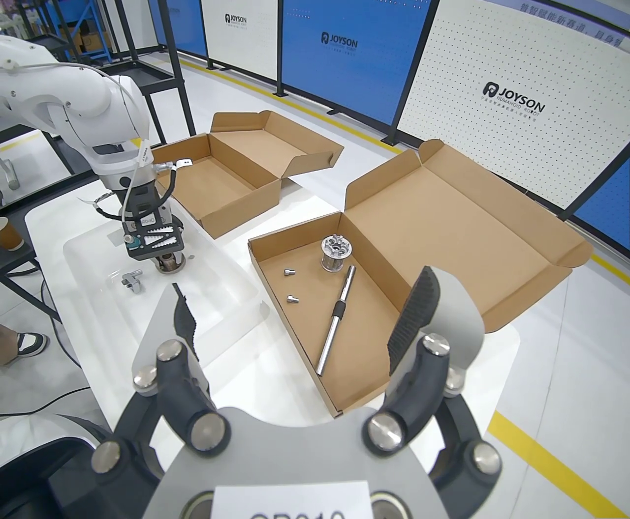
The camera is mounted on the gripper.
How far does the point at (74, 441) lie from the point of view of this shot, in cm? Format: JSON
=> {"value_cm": 48.2}
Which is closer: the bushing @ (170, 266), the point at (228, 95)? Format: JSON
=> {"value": "bushing @ (170, 266)"}
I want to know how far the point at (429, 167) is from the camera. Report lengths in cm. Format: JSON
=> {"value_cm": 49.9}
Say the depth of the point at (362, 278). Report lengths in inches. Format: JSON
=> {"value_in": 18.5}
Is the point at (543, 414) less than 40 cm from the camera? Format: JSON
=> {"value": false}
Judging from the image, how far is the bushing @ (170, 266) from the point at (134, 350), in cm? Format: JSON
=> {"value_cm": 15.1}
